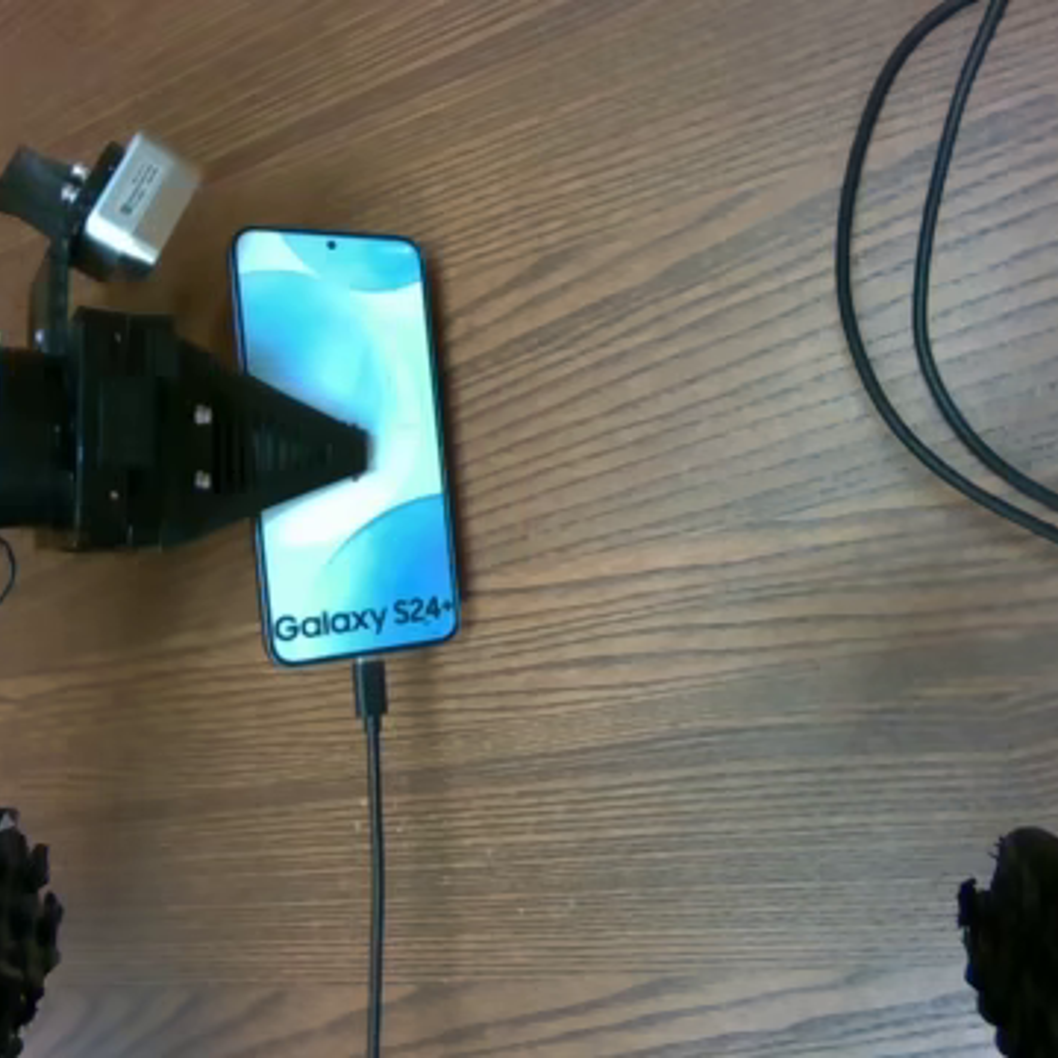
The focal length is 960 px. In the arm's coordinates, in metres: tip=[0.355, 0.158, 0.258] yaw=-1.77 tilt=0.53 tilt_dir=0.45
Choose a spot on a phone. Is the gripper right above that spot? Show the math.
Phone: pixel (357, 559)
Where the gripper would land: (779, 610)
Offset right in the picture ≈ -0.145 m
Offset up in the picture ≈ 0.018 m
Picture right, in the arm's axes = (cos(yaw), sin(yaw)) = (cos(-1.77), sin(-1.77)) = (-0.198, -0.980)
Picture up, in the arm's axes = (-sin(yaw), cos(yaw)) = (0.980, -0.198)
Move = offset right × picture right + offset up × picture up = -0.145 × (-0.198, -0.980) + 0.018 × (0.980, -0.198) = (0.046, 0.139) m
Target = tip + move = (0.355, 0.158) + (0.046, 0.139) = (0.401, 0.297) m
Distance to move = √(0.046² + 0.139²) = 0.146 m
Lined up (within 0.02 m)? 0.146 ≥ 0.02, so no
